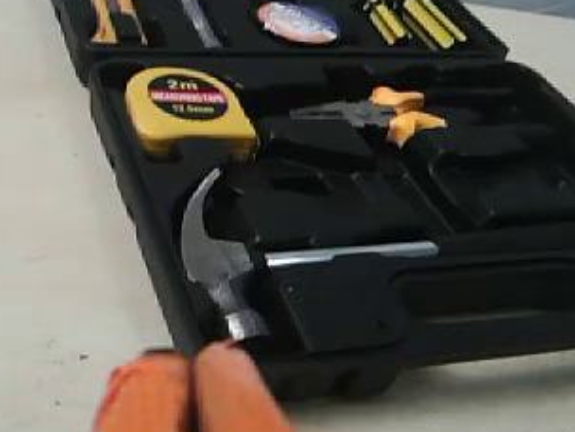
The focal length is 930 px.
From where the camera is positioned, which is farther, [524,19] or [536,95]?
[524,19]

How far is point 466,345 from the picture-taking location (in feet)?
1.157

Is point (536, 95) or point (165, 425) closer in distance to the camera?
point (165, 425)

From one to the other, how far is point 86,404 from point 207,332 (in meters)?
0.049

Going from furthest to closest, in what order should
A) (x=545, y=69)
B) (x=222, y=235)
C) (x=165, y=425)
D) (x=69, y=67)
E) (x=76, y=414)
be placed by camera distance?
1. (x=545, y=69)
2. (x=69, y=67)
3. (x=222, y=235)
4. (x=76, y=414)
5. (x=165, y=425)

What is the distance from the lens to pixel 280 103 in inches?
18.44

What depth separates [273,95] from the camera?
1.526ft

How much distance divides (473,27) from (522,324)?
27.2cm

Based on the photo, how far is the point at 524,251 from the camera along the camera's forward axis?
16.09 inches

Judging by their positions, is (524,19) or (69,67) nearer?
(69,67)

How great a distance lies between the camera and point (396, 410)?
1.175 ft

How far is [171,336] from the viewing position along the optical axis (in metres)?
0.359

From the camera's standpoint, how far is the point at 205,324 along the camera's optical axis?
334 mm

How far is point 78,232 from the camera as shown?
1.298 feet

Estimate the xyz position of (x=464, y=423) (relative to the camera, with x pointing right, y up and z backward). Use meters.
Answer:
(0.065, -0.077, -0.362)

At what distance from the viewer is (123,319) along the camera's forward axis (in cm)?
36.1

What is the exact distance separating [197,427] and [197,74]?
1.217 feet

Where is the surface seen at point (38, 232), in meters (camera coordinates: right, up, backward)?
(-0.106, -0.007, -0.390)

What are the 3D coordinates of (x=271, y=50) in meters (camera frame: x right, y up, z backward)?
(-0.009, 0.090, -0.503)

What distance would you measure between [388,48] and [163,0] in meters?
0.134

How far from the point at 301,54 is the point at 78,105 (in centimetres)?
12.4

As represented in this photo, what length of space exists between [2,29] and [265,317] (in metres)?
0.277

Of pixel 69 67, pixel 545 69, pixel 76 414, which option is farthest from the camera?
pixel 545 69
